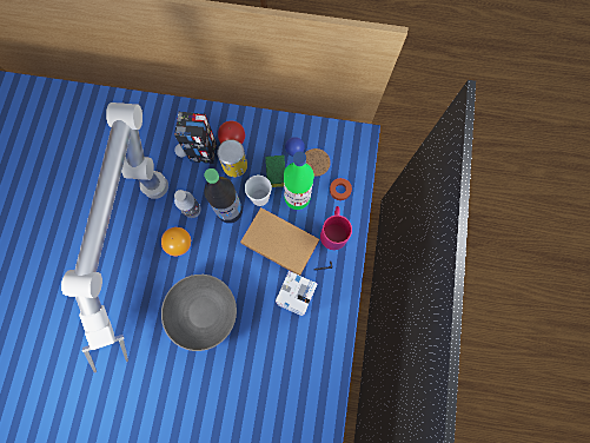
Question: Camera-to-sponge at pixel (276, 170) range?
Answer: 1.226 metres

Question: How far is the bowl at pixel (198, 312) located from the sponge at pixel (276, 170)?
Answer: 0.459 metres

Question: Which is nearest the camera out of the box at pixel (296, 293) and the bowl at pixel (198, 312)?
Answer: The box

